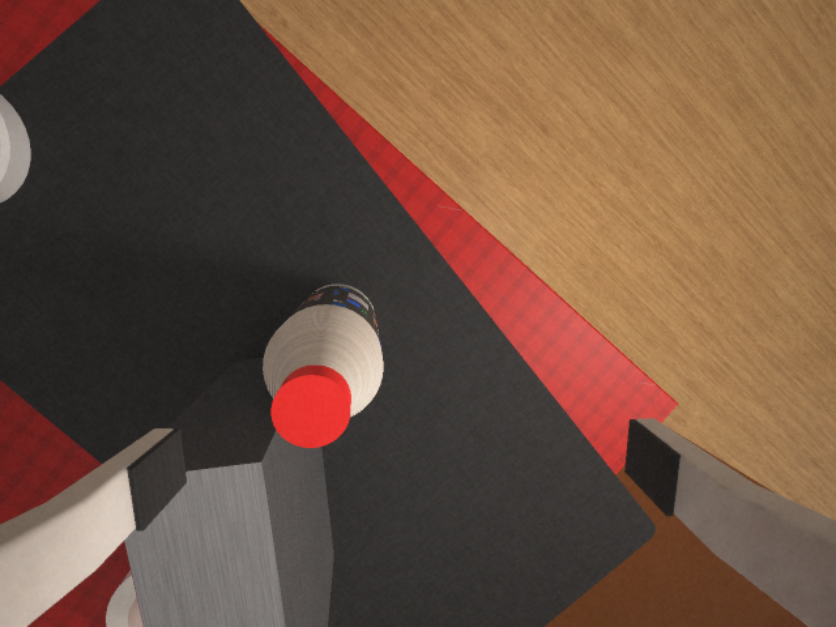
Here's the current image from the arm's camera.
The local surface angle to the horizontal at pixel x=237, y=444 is 90°.
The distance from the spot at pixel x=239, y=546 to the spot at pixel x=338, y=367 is 89 mm.
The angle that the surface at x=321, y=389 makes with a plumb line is 90°.
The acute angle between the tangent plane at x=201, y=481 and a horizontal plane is 0°.
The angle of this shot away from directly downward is 13°.
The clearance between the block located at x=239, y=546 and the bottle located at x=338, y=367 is 4 mm.
